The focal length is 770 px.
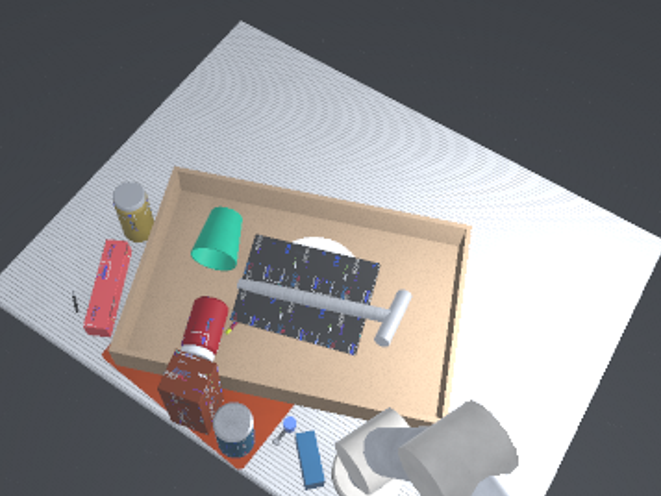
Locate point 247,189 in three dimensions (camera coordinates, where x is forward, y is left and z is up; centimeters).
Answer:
(152.3, 16.7, 11.7)

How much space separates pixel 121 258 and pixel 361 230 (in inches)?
18.91

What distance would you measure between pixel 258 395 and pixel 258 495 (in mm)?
696

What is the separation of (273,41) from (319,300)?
2.384ft

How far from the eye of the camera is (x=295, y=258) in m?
1.413

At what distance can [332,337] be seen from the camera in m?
1.363

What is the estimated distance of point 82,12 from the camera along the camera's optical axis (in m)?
2.695

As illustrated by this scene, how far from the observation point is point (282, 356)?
1423mm

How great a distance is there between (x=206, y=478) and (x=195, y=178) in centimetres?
86.5

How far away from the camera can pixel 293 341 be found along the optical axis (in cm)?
143.8

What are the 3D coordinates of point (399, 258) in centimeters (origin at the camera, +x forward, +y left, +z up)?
(153.5, -13.6, -2.0)

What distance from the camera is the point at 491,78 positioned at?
8.747 ft

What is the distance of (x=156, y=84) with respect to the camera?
256.4 centimetres

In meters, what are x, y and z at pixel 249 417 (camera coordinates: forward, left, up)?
(1.245, 0.133, -0.276)

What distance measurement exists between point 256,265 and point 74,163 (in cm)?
121.5

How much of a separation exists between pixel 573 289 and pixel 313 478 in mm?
641

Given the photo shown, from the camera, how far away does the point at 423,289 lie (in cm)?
150.6

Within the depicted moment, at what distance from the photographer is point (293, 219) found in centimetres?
156.1
